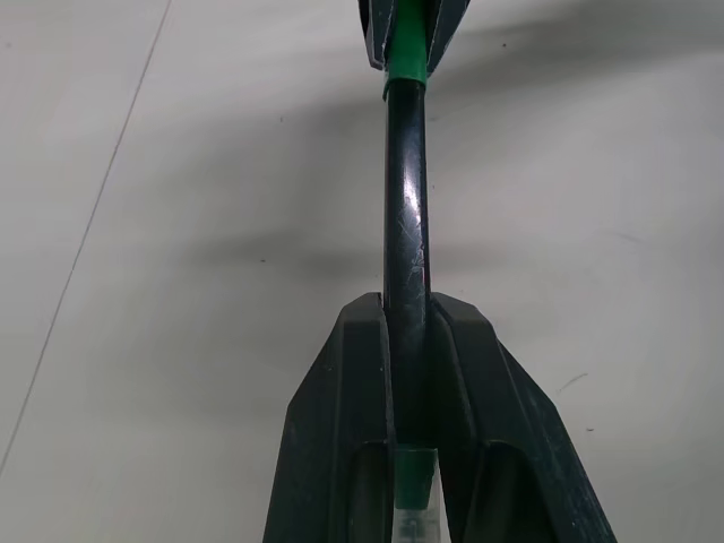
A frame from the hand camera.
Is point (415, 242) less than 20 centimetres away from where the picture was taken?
Yes.
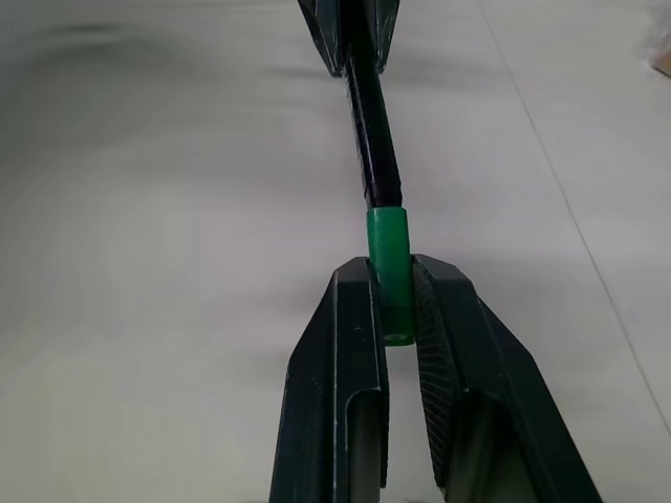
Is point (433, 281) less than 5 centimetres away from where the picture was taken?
No.
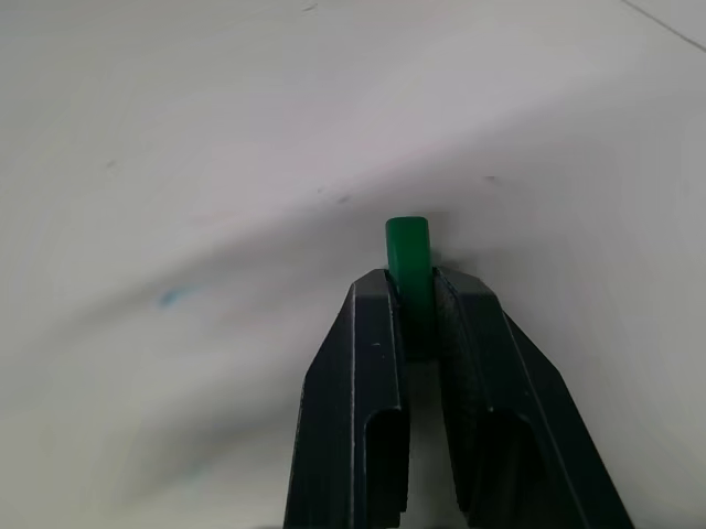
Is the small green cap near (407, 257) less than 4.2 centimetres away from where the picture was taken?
No.
